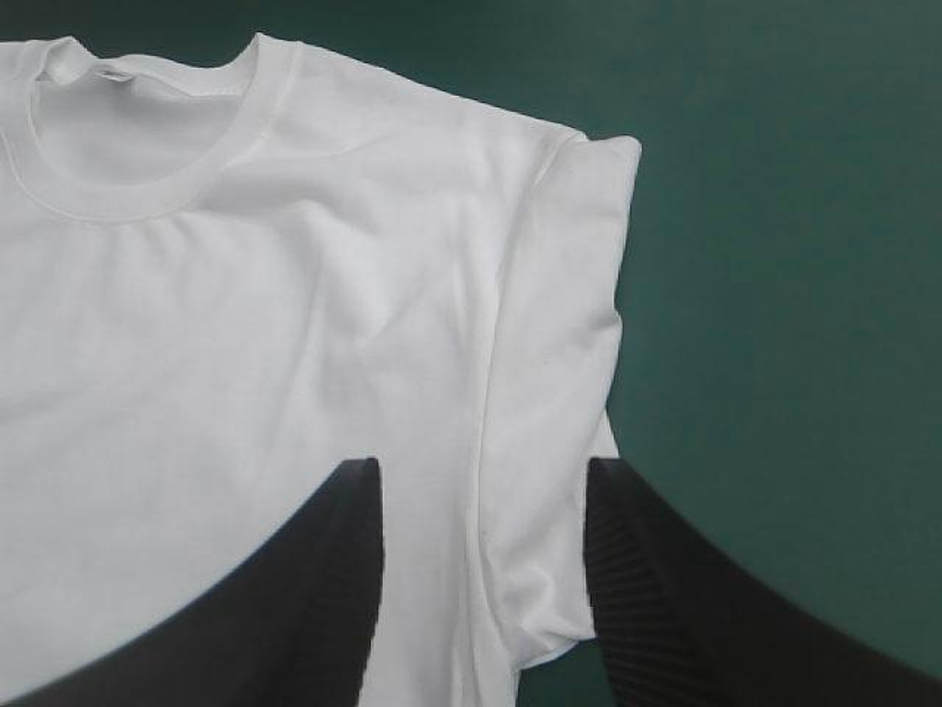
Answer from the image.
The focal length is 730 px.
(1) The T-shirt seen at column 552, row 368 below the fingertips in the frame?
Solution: No
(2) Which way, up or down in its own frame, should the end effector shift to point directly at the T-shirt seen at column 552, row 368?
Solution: Down
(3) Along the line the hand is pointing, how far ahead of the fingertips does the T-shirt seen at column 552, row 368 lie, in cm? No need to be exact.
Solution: 17cm
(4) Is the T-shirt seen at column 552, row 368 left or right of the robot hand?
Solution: Right
